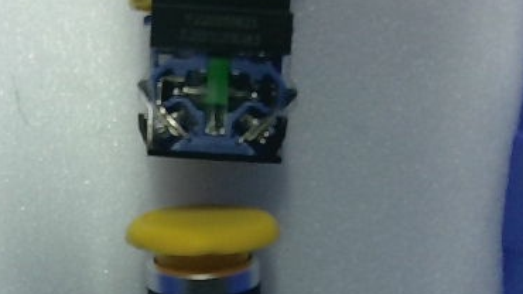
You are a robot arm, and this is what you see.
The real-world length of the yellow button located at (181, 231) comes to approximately 4.1 centimeters.
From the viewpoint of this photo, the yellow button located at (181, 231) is 16.7 centimeters away.
